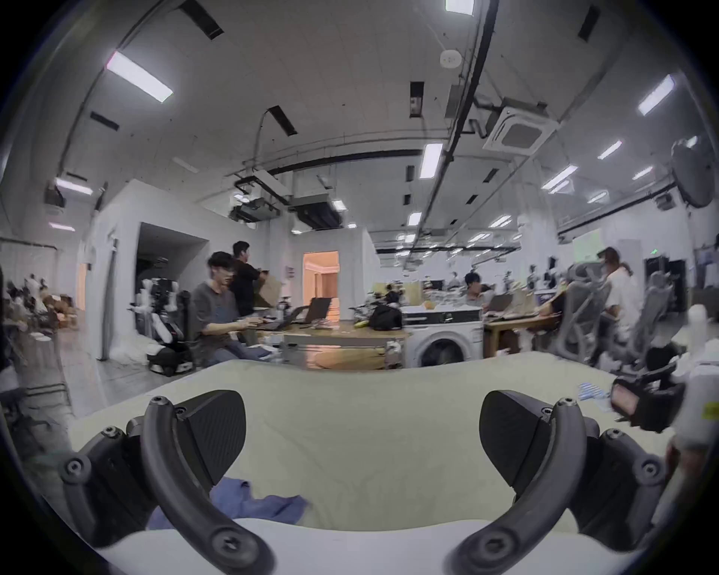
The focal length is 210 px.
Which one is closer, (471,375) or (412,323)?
(471,375)

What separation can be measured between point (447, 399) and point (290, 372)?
827 mm

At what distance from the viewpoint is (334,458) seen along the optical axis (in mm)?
417

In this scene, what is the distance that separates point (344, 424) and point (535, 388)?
31.66 inches

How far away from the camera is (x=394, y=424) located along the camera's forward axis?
1.914 feet

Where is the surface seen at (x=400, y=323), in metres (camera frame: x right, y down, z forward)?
(0.285, 0.252, 1.478)

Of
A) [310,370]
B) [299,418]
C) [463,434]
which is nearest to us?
[463,434]

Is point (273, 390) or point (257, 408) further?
point (273, 390)

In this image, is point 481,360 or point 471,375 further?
point 481,360

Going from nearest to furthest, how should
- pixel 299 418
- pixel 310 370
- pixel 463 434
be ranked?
pixel 463 434, pixel 299 418, pixel 310 370

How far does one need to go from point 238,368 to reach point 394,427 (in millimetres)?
933

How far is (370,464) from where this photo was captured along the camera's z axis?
0.396 meters

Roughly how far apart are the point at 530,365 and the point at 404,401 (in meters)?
0.817

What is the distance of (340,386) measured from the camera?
0.920 m

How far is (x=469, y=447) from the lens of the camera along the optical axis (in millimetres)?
412

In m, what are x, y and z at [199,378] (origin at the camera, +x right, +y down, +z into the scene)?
(-0.779, 0.436, 0.783)

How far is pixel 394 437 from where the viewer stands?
0.507 meters

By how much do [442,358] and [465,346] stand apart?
198mm

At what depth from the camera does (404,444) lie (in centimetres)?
47.3

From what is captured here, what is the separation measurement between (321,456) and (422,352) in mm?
1196

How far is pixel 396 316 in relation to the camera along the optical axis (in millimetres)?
1479

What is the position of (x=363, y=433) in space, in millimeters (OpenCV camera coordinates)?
(12, 427, 536)

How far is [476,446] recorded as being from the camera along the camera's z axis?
0.409 meters
